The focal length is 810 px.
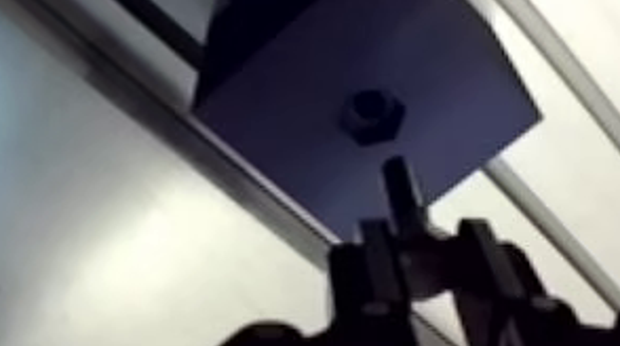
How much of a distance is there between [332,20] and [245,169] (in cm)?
11.9

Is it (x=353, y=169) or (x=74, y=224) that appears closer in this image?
(x=353, y=169)

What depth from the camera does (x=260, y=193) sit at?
0.330m

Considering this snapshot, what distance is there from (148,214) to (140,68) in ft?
0.198

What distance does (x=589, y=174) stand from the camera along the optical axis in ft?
1.089

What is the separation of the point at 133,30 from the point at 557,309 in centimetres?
20.4

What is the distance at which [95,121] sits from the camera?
0.298 meters

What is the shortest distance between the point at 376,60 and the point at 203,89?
0.051 metres

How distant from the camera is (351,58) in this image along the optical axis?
22.4 centimetres

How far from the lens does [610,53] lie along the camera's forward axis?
0.990 feet

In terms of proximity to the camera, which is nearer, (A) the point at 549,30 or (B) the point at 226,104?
(B) the point at 226,104

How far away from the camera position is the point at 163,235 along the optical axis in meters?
0.329

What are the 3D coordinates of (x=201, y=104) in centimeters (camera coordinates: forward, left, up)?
(23.0, 3.1, 2.0)

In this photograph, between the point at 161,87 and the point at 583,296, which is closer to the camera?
the point at 161,87

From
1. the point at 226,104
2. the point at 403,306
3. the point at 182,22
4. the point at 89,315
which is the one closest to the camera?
the point at 403,306

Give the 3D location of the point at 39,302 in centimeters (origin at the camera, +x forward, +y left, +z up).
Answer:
(34.8, 12.2, -5.9)

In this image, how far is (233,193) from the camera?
1.050 ft

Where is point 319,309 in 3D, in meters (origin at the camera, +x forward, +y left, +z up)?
(0.355, -0.004, -0.060)

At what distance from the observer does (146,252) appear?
13.13 inches

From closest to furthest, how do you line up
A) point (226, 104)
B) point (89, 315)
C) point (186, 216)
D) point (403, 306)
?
point (403, 306) < point (226, 104) < point (186, 216) < point (89, 315)

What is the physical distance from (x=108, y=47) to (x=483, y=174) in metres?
0.159

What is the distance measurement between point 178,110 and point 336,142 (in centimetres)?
9.4

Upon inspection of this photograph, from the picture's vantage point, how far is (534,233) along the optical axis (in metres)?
0.349
